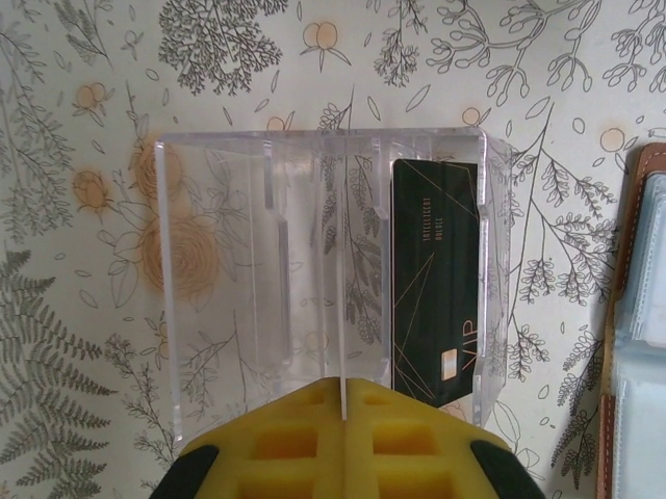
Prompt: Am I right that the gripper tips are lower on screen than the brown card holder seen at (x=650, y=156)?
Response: Yes.

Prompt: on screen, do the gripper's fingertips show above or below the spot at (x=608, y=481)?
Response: In the image, the gripper's fingertips are above the spot at (x=608, y=481).

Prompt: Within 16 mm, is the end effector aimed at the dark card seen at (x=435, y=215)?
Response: no

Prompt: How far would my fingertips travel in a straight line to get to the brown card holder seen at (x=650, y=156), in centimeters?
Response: approx 14.9 cm

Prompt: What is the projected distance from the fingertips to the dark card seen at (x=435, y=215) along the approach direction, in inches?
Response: Roughly 2.5 in ahead of the tips.

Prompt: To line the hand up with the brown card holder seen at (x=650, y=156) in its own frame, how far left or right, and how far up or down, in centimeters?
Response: You'd move 11.7 cm right and 3.7 cm up.

